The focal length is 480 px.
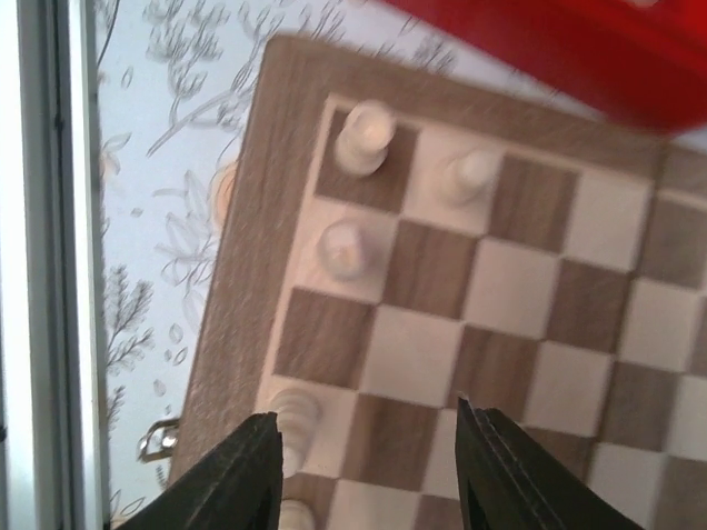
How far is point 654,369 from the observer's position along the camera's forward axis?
170mm

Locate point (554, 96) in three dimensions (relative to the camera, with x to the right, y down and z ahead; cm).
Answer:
(8.2, -6.9, 19.1)

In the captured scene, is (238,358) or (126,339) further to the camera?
(126,339)

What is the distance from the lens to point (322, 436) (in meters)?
0.162

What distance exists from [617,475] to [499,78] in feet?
0.518

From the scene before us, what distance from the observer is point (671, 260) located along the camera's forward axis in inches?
6.68

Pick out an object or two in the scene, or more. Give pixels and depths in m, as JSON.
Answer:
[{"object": "board", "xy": [519, 277], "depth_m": 0.165}]

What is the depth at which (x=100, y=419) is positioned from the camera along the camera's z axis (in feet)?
0.592

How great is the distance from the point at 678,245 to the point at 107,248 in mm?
211

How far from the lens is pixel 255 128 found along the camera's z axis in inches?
6.25

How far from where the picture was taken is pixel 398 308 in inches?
6.41

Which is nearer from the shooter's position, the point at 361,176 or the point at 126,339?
the point at 361,176

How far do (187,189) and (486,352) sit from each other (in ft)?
0.409

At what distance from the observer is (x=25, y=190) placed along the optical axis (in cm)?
17.5

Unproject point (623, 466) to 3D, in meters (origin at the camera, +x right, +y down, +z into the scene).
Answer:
(0.099, 0.074, 0.169)

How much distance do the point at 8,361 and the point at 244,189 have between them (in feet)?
0.358

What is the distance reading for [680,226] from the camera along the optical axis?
0.557 ft
